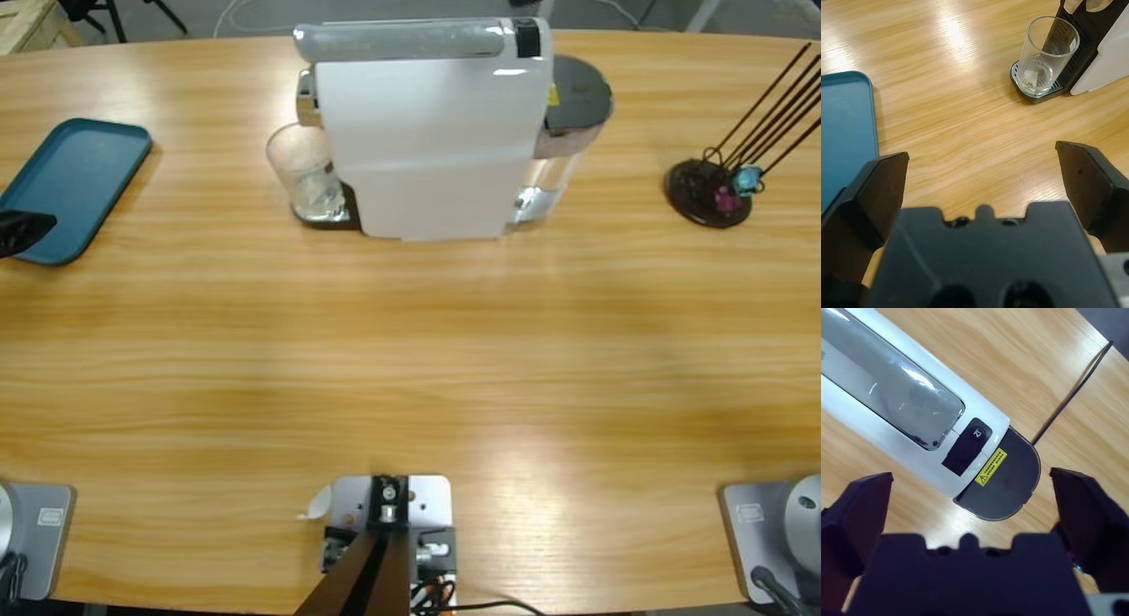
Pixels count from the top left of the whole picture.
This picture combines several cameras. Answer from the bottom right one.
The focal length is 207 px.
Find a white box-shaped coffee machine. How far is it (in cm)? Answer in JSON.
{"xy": [877, 397], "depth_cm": 16.2}
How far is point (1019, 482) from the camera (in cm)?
23.5
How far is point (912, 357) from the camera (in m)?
0.166
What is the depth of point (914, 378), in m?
0.164
